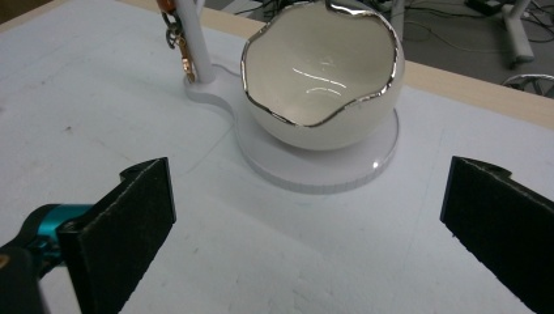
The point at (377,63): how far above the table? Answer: about 3.1 inches
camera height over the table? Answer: about 8.8 inches
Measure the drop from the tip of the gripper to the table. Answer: about 5.2 inches
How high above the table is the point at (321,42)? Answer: about 2.9 inches
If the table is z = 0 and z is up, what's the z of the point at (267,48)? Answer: about 3.0 inches
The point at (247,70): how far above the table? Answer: about 3.0 inches
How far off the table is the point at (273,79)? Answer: about 2.0 inches
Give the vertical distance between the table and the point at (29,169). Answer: about 0.0 inches
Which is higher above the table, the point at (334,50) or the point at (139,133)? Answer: the point at (334,50)
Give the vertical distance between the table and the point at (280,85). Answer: about 1.7 inches
